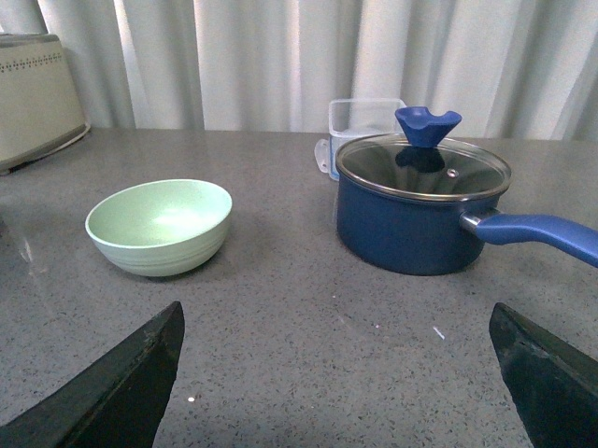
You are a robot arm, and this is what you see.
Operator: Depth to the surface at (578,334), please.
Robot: The surface at (578,334) sits about 30 cm away.
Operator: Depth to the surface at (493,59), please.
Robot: The surface at (493,59) sits about 67 cm away.
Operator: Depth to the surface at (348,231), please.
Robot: The surface at (348,231) sits about 39 cm away.
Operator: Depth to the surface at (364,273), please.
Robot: The surface at (364,273) sits about 37 cm away.
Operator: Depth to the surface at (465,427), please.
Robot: The surface at (465,427) sits about 23 cm away.
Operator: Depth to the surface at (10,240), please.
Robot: The surface at (10,240) sits about 42 cm away.
